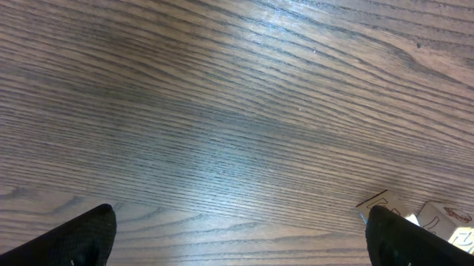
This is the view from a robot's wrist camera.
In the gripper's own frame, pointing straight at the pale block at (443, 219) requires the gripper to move down.
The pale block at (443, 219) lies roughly 7.9 inches from the fingertips.
